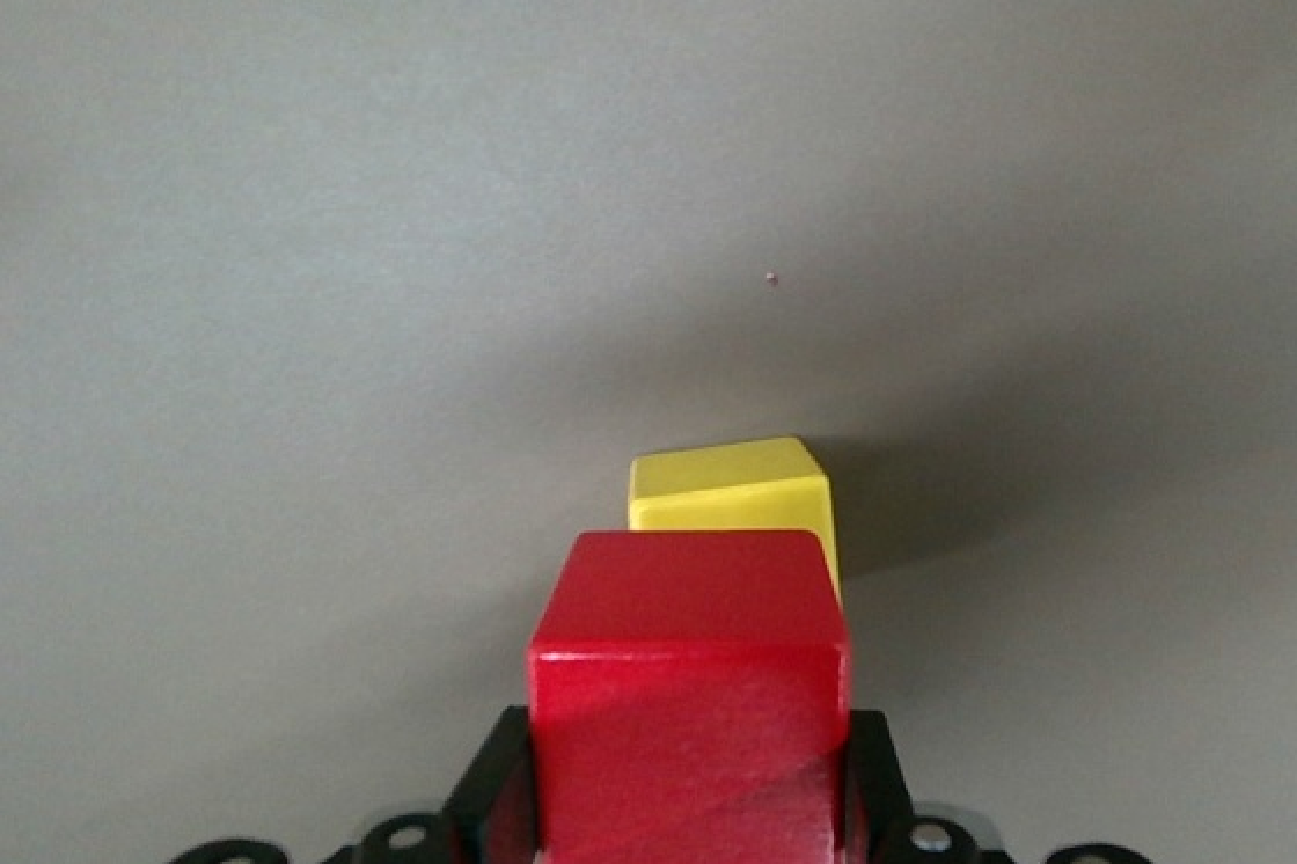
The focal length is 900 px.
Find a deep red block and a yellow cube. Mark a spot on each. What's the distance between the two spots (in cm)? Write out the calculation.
Deep red block: at (686, 712), depth: about 14.4 cm
Yellow cube: at (733, 506), depth: about 21.9 cm
Difference across the image: about 2.7 cm
Depth difference = 21.9 - 14.4 = 7.5 cm
Distance = sqrt(difference across the image^2 + depth difference^2) = sqrt(2.7^2 + 7.5^2) = 8.0 cm
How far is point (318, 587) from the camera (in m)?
0.260
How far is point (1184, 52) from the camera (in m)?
0.254
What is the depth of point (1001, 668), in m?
0.290
